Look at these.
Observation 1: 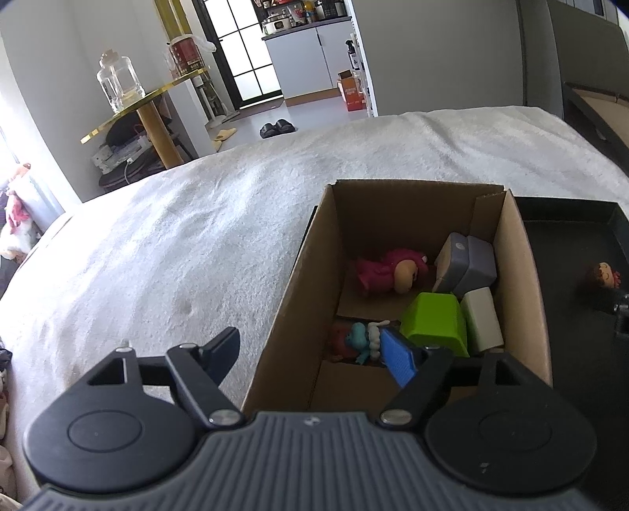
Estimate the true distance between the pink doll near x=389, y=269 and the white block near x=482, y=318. 3.4 in
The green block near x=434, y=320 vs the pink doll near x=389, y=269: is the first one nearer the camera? yes
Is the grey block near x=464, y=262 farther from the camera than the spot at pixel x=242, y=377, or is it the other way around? the spot at pixel x=242, y=377
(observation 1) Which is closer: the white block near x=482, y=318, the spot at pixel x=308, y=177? the white block near x=482, y=318
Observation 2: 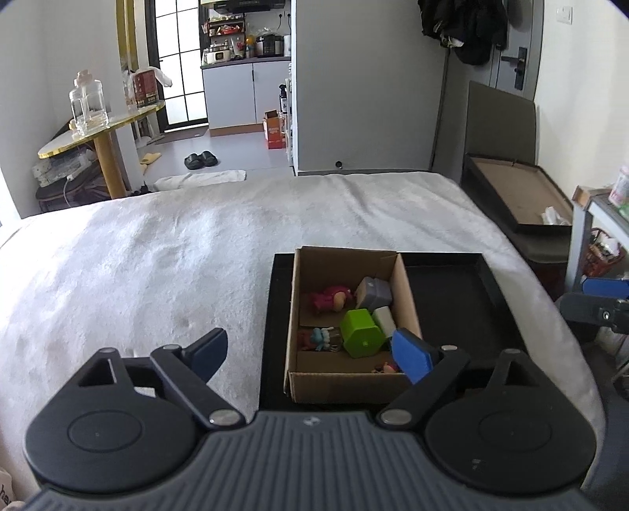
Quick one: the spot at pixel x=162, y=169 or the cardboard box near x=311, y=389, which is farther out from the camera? the spot at pixel x=162, y=169
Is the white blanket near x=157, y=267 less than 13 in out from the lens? no
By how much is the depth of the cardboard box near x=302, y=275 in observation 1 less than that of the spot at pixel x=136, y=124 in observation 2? 91.7 in
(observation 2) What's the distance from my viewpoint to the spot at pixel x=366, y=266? 16.8 in
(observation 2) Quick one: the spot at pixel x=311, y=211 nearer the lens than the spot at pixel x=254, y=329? no
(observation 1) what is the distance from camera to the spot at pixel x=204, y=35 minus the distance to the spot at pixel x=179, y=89 34.0 in
